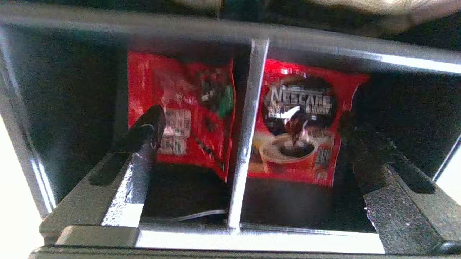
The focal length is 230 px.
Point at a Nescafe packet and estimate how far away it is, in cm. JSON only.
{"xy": [191, 87], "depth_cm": 13.0}
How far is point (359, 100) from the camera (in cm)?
13.0
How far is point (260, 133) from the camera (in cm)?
13.5
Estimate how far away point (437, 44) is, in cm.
9.3
